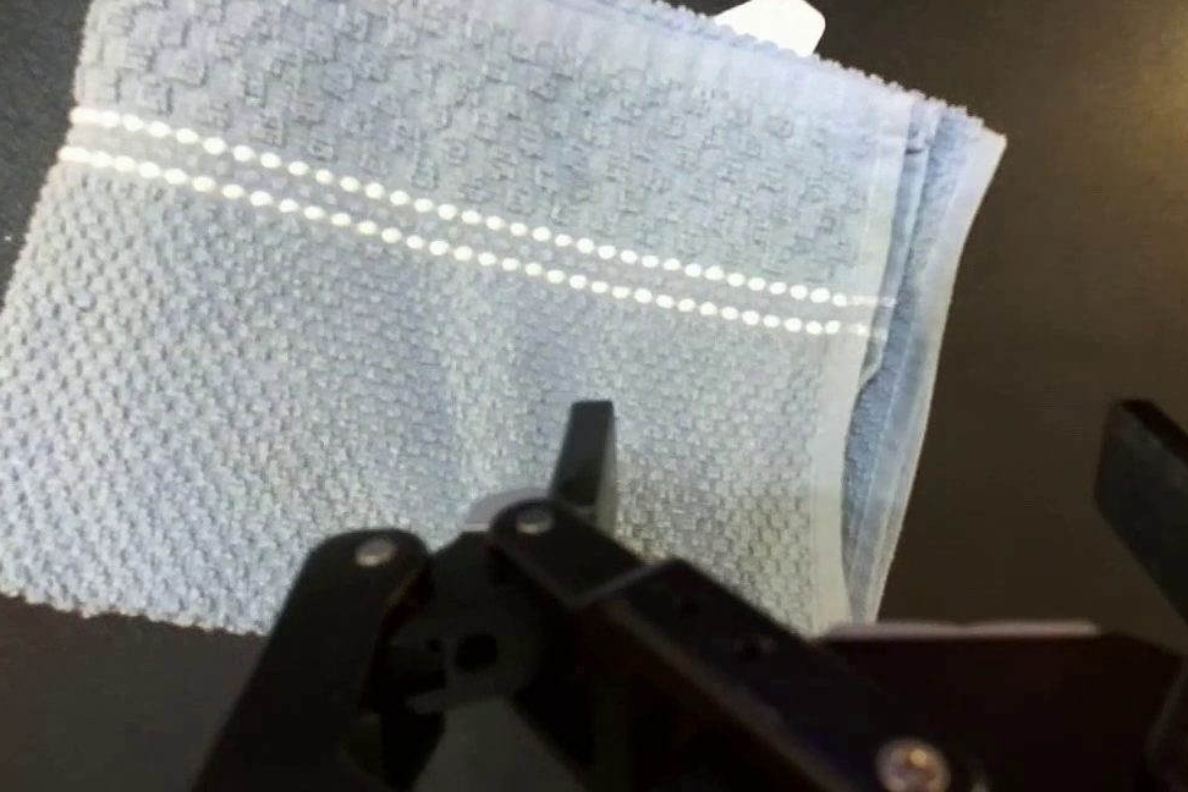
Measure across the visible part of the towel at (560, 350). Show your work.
Real size ~ 22.3 cm
Edges: (35, 206), (920, 449)
Apparent size = sqrt((920 - 35)**2 + (449 - 206)**2) = 918 px
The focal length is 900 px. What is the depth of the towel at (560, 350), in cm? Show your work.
Distance = focal length * real size / apparent size = 900 * 22.3 / 918 = 21.9 cm
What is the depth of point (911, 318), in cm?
24.4
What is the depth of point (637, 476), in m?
0.224
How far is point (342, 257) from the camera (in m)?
0.208
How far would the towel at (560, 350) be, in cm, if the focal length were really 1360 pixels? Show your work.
Distance = focal length * real size / apparent size = 1360 * 22.3 / 918 = 33.0 cm
